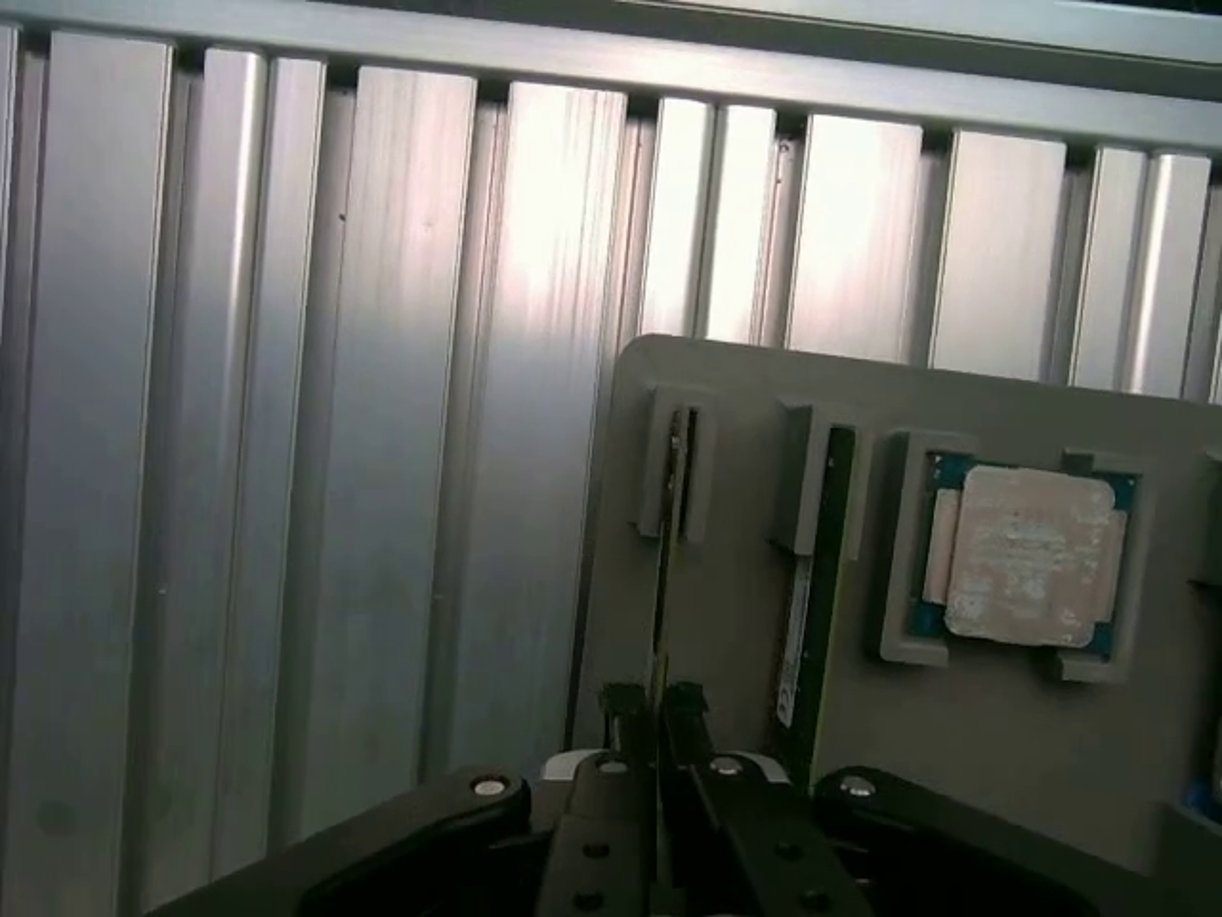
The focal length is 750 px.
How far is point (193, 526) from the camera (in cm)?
20.1
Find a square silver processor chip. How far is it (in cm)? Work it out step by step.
Position in the image: (1037, 539)
Opposite edges: (932, 544), (1118, 570)
Span in pixels = √((1118 - 932)² + (570 - 544)²) = 188 px
Physical span ≈ 4.8 cm
Depth = focal length × physical span / span in pixels = 750 × 4.8 / 188 = 19.1 cm
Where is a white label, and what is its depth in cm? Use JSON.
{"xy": [795, 635], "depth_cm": 18.5}
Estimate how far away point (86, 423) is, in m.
0.199
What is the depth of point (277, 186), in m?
0.199
